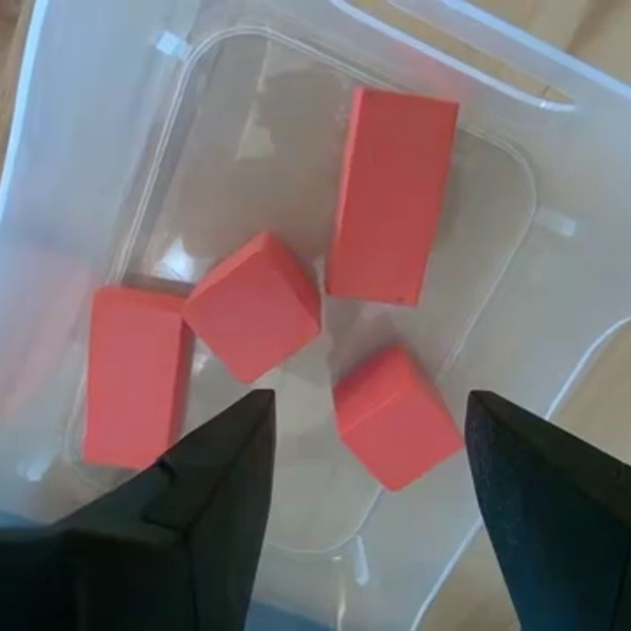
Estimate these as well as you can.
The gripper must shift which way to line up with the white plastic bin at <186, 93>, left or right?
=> Left.
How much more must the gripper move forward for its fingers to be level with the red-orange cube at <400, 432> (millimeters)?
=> 58mm.
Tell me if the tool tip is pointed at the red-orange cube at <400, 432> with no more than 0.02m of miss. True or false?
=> False.
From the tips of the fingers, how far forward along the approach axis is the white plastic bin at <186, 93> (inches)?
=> 3.5in.
